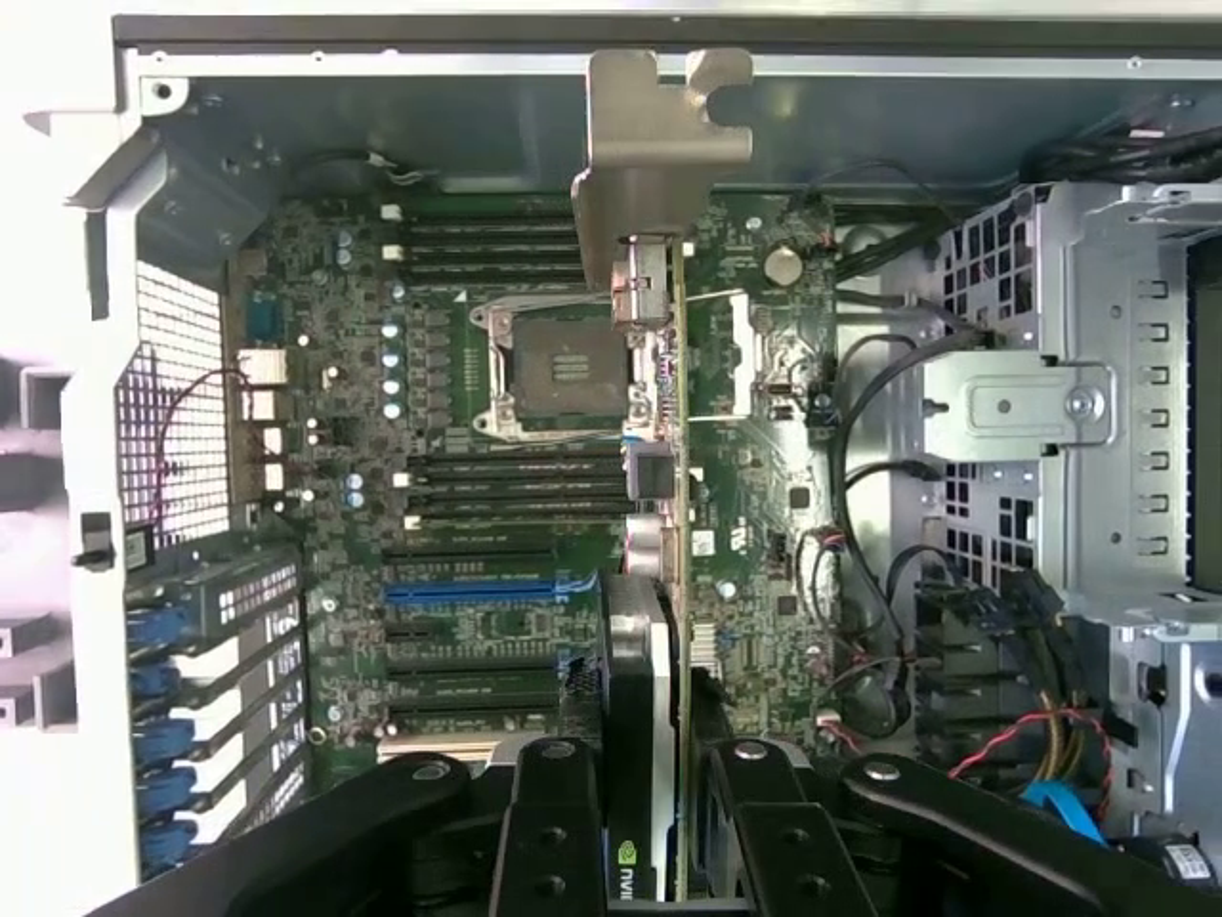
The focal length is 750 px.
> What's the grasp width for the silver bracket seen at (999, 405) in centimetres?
around 5 cm
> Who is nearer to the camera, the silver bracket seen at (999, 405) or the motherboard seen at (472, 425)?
the silver bracket
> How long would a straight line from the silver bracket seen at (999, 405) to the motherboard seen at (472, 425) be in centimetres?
around 25 cm
